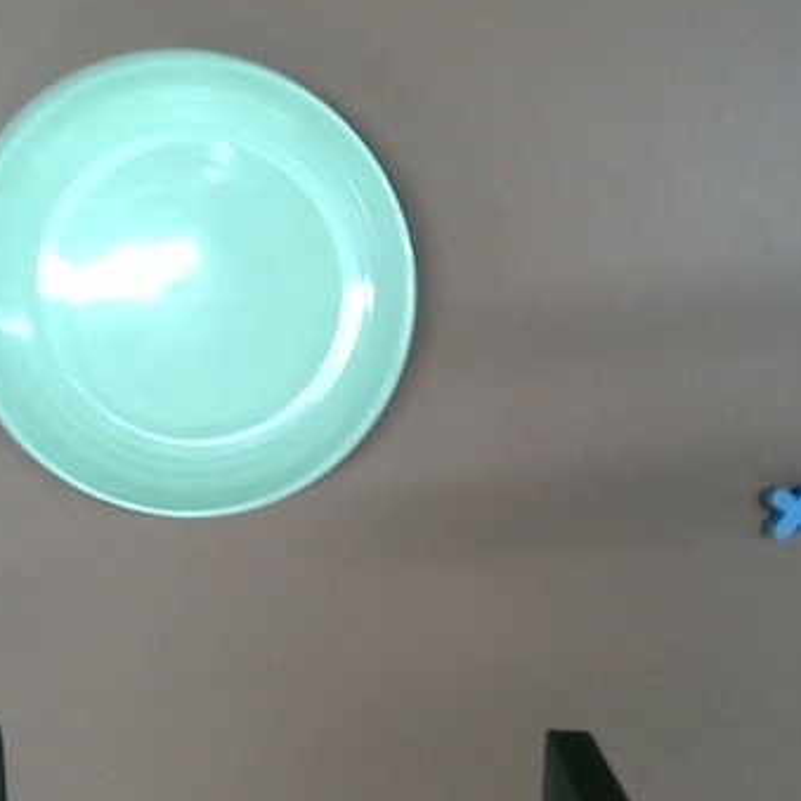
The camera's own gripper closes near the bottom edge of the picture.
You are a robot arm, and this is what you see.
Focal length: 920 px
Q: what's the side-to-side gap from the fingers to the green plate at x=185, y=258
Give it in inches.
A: 2.2 in to the left, more or less.
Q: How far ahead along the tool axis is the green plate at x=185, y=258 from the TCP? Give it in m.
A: 0.263 m more.
